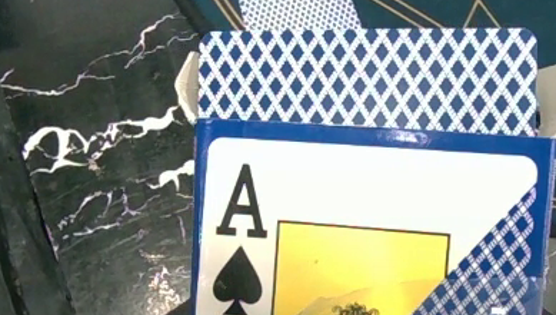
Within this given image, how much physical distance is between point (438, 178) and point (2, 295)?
33.7 centimetres

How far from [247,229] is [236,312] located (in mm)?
15

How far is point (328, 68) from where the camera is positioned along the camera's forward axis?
116 millimetres

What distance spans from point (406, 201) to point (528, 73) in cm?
3.1

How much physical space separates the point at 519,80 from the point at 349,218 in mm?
39

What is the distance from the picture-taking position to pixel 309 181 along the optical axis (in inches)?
4.43

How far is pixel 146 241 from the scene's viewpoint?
1.227ft

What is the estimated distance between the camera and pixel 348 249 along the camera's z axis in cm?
10.9

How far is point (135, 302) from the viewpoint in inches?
14.47

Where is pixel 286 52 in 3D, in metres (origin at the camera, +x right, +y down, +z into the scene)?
(0.002, -0.019, 0.119)

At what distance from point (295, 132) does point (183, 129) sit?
0.277 meters

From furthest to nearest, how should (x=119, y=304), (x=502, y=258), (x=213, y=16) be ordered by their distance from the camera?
(x=213, y=16) > (x=119, y=304) > (x=502, y=258)

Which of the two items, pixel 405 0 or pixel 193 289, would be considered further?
pixel 405 0

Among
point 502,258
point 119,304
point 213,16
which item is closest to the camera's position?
point 502,258

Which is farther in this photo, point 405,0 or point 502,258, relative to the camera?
point 405,0

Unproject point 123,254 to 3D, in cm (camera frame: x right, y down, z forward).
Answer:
(-8.9, 5.7, 37.3)

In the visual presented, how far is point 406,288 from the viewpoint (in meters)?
0.106

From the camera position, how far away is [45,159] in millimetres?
386

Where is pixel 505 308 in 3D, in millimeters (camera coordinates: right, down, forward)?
(39, 26, 100)

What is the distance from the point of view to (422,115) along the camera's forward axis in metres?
0.110

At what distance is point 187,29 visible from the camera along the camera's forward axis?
1.300 feet

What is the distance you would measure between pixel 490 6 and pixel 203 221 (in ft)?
1.064

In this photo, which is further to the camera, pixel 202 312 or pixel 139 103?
pixel 139 103
